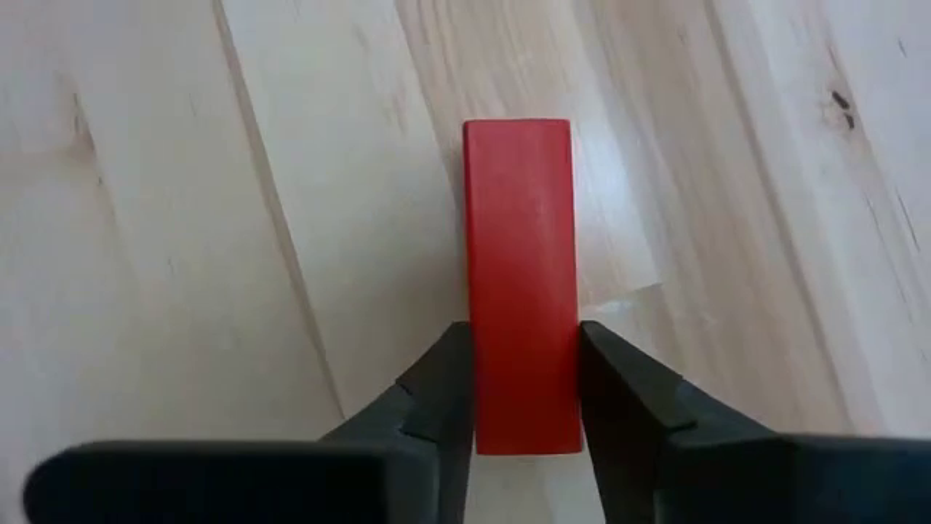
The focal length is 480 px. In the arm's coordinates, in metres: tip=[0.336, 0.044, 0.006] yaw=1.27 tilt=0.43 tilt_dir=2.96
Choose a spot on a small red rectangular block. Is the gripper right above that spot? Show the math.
Small red rectangular block: at (518, 277)
Where the gripper would land: (516, 344)
Gap right in the image ≈ -0.001 m
Gap up in the image ≈ 0.016 m
Image right, in the arm's axes = (cos(yaw), sin(yaw)) = (cos(1.27), sin(1.27)) = (0.296, 0.955)
Image up, in the arm's axes = (-sin(yaw), cos(yaw)) = (-0.955, 0.296)
Move = gap right × image right + gap up × image up = -0.001 × (0.296, 0.955) + 0.016 × (-0.955, 0.296) = (-0.016, 0.004) m
Goal = tip + move = (0.336, 0.044) + (-0.016, 0.004) = (0.320, 0.048) m
Distance to move = √((-0.016)² + 0.004²) = 0.016 m
Lined up (within 0.02 m)? 0.016 < 0.02, so yes
